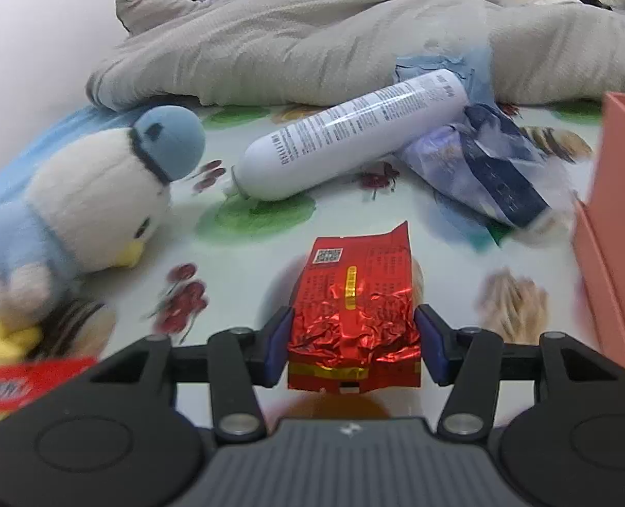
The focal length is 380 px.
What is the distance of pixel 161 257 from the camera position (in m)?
0.306

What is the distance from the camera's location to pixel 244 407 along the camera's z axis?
66 mm

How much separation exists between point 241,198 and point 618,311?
31.7 centimetres

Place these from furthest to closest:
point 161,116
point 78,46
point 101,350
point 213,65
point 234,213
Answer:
point 78,46
point 213,65
point 234,213
point 161,116
point 101,350

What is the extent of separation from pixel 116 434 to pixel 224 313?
0.197m

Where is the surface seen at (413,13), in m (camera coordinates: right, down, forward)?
(0.136, -0.337, 0.449)

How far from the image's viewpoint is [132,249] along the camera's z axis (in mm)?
287

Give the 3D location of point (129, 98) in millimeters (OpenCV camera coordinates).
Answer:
(-351, -280, 618)

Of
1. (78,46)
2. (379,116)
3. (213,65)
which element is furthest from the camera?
(78,46)

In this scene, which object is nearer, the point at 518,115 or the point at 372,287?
the point at 372,287

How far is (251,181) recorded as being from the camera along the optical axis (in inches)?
12.43

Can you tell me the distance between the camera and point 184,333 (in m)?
0.239

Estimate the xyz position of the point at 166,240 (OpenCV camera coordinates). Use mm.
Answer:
(-131, -10, 325)

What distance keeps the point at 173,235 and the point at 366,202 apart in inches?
6.81

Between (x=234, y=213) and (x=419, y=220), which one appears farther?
(x=234, y=213)

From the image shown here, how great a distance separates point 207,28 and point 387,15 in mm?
273

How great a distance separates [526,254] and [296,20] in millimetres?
463

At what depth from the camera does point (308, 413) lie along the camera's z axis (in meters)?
0.186

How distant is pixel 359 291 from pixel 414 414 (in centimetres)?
7.7

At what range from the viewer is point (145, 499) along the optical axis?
4.1 centimetres

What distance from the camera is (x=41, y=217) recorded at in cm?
22.1

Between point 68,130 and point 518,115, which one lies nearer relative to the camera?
point 518,115

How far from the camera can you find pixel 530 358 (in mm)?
81
